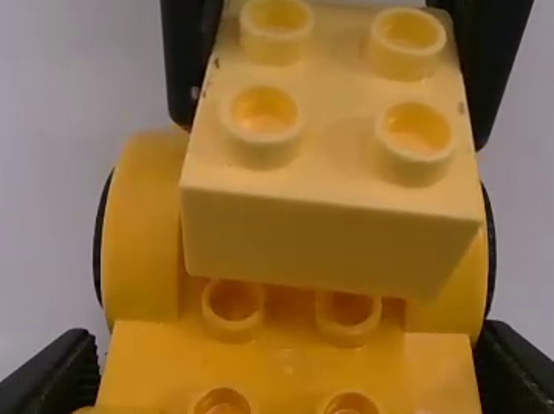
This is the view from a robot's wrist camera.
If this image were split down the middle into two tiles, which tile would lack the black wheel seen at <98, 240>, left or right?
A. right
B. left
A.
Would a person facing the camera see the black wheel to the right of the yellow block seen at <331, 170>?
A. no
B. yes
B.
